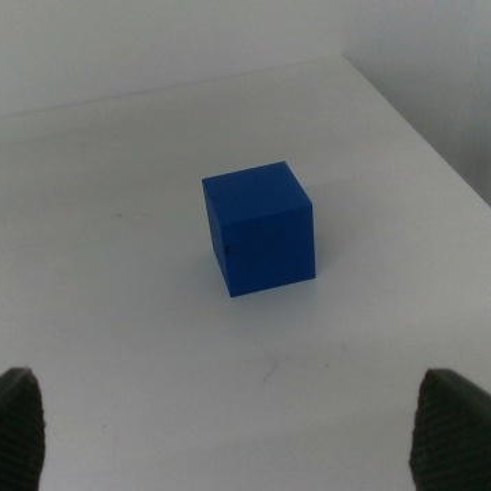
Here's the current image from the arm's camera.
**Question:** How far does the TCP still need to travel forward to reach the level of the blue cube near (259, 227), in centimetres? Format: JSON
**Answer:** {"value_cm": 20.7}

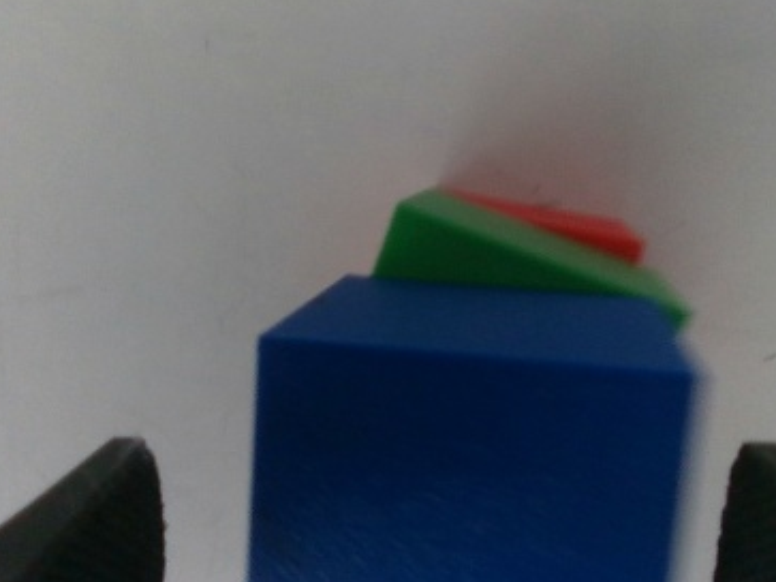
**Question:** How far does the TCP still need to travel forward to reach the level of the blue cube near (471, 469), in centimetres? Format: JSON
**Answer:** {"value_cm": 1.6}

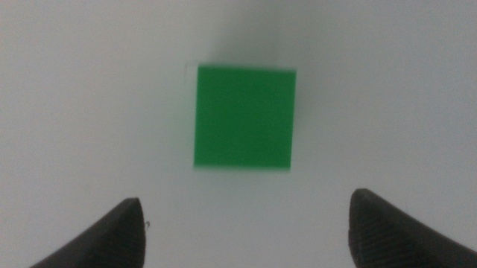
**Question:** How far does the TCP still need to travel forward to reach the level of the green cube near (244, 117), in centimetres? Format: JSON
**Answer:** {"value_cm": 5.2}

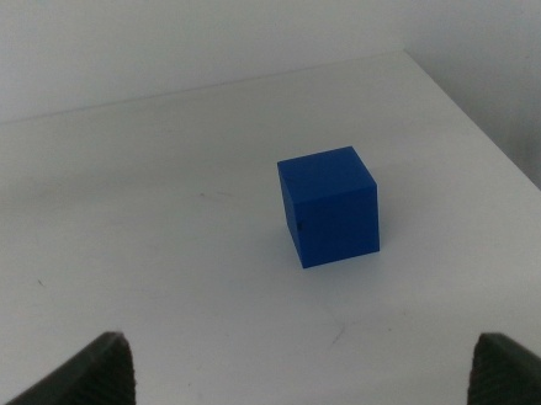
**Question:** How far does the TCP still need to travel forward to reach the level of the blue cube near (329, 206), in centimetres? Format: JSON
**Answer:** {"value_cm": 20.8}

